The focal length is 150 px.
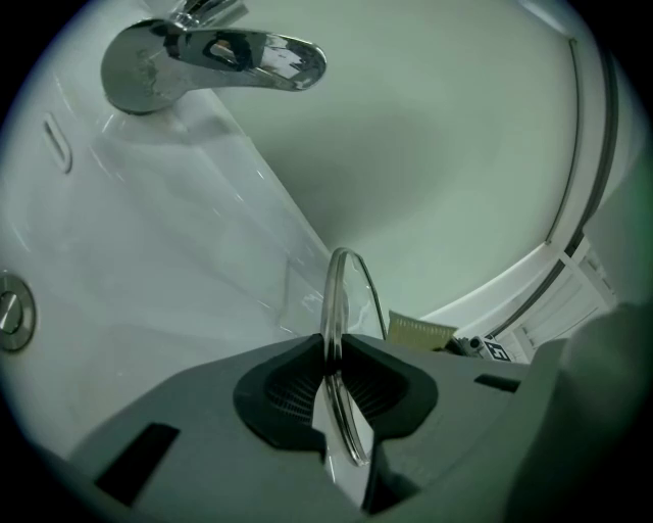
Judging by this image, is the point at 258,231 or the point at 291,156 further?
the point at 291,156

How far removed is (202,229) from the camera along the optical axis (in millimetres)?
105

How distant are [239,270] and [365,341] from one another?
12.2 cm

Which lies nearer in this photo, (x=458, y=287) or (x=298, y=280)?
(x=298, y=280)

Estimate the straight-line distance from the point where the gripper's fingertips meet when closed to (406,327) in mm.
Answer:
123

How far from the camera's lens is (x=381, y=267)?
0.494 metres

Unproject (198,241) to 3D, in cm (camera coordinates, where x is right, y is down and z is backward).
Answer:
(-10.4, -1.6, -10.3)

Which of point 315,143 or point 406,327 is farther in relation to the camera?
point 315,143

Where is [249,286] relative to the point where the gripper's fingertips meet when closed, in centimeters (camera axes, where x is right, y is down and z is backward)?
(-8.4, -2.8, -3.0)

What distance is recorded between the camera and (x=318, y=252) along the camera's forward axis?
21.3cm

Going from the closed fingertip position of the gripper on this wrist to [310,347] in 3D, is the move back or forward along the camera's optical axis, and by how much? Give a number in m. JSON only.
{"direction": "back", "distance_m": 0.028}

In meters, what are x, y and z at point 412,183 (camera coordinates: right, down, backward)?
(0.199, -0.182, -0.314)

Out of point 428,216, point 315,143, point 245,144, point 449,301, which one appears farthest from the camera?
point 449,301

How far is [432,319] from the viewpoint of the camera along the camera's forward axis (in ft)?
3.065

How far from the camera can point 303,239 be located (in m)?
0.194

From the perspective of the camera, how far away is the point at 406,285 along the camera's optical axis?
609 mm

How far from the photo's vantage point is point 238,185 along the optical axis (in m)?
0.126

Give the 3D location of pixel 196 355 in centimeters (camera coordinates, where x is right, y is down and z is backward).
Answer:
(-14.1, 10.2, -12.0)

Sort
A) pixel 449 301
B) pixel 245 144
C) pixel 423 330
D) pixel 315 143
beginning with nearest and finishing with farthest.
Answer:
1. pixel 245 144
2. pixel 423 330
3. pixel 315 143
4. pixel 449 301

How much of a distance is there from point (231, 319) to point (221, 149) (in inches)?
6.12

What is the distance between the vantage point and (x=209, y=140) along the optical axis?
0.304 feet

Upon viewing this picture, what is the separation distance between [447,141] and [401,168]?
14.2cm

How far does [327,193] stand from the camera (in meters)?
0.306

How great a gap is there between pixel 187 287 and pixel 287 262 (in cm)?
10.7

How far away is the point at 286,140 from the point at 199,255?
0.240 metres

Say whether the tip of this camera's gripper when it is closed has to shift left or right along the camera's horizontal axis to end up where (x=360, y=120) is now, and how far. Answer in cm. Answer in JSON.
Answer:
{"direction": "right", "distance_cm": 5.1}

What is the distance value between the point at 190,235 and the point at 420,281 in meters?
0.733
